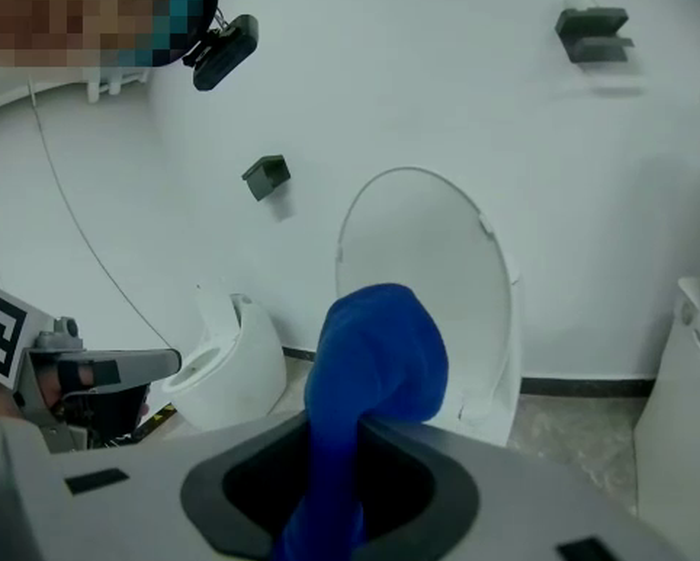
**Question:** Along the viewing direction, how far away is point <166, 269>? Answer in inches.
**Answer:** ~49.7 in

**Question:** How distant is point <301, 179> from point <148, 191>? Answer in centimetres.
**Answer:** ~133.2 cm

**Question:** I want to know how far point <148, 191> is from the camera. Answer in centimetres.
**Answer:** ~118.0 cm

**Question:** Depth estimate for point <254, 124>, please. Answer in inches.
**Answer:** ~31.4 in

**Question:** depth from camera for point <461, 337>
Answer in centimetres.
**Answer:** ~35.1 cm

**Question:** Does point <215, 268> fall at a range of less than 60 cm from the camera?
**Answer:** nope

